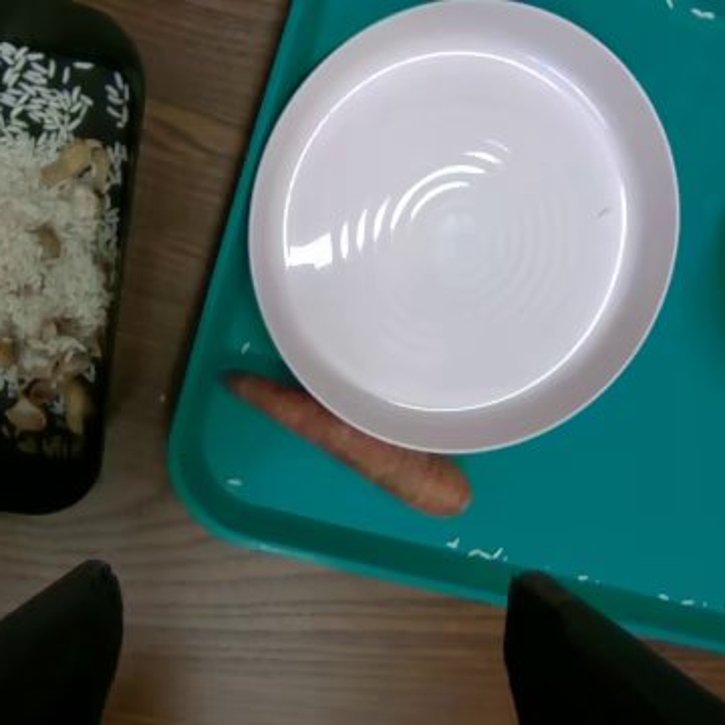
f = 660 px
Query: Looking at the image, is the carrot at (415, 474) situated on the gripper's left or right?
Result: right
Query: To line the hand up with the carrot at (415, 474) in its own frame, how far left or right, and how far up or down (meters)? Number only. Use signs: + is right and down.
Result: [0.045, 0.098]
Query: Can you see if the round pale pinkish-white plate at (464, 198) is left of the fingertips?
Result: no
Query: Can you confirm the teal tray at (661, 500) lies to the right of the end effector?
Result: yes
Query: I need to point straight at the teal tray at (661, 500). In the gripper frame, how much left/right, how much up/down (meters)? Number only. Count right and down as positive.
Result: [0.178, 0.138]
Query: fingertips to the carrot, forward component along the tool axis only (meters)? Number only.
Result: 0.167
